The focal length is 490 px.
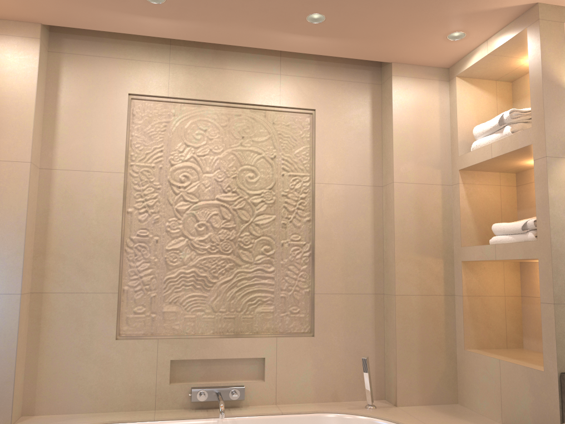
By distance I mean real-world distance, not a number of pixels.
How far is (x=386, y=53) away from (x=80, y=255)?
200 centimetres

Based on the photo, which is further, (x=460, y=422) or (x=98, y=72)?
(x=98, y=72)

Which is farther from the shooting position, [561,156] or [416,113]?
[416,113]

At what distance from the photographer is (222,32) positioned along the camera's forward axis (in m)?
2.58

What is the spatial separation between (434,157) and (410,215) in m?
0.38

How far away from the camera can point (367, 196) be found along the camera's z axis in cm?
295

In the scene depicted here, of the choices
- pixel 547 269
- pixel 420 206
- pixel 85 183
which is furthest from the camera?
pixel 420 206

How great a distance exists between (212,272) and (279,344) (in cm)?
55

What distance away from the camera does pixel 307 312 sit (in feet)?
9.24

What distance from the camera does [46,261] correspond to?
8.29 feet

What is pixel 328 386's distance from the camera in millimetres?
2766

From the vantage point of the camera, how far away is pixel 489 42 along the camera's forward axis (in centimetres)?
261

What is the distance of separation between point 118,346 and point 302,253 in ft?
3.64

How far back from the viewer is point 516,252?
7.67 ft

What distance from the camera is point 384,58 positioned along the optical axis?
2871 mm

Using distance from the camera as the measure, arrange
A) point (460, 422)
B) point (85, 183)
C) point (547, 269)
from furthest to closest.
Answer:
point (85, 183) > point (460, 422) > point (547, 269)

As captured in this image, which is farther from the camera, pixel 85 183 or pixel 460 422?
pixel 85 183

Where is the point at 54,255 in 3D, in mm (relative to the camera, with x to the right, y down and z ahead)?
(-1175, 222, 2540)

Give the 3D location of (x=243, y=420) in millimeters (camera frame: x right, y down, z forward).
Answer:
(-195, 1053, 2493)

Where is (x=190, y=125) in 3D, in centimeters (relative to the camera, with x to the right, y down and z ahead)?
(-52, -49, 279)

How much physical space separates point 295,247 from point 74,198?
122 centimetres

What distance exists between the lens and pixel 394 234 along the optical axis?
2.79m

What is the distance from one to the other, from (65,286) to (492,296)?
2.32 metres
